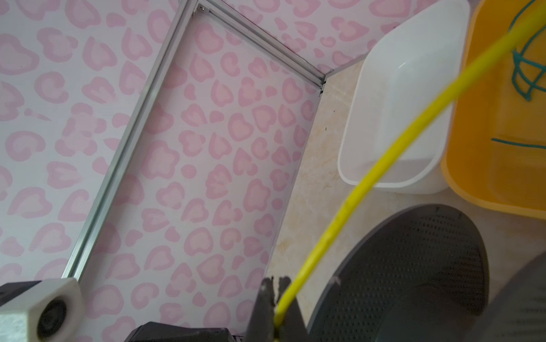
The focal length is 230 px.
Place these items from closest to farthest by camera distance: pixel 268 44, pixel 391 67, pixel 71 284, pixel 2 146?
pixel 71 284, pixel 391 67, pixel 2 146, pixel 268 44

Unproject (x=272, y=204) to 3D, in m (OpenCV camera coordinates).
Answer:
(-0.001, 0.090, 0.675)

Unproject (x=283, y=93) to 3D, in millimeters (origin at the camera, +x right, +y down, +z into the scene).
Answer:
(32, -217, 671)

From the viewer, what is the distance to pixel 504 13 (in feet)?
0.801

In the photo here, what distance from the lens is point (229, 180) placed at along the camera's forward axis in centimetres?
62.0

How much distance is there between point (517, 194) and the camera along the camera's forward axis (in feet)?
0.727

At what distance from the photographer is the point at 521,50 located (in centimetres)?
25.1

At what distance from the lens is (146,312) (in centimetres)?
55.4

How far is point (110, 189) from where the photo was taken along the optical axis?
18.77 inches

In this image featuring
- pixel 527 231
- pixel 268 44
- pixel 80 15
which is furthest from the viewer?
pixel 268 44

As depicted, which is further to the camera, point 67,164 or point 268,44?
point 268,44

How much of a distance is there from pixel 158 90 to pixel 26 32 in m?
0.253

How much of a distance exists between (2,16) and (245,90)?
485 mm

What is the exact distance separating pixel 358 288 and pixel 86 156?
22.74 inches

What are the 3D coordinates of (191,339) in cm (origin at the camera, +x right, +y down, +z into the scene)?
(-6.2, 11.9, 17.8)

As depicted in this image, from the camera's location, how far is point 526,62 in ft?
0.786

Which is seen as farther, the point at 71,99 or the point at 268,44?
the point at 268,44

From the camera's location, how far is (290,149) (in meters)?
0.689

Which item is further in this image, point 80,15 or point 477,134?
point 80,15

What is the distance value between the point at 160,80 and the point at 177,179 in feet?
0.715

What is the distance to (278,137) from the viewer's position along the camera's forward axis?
2.202 ft

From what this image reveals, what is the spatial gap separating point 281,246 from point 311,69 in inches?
18.80

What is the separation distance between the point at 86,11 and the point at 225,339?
2.090 feet
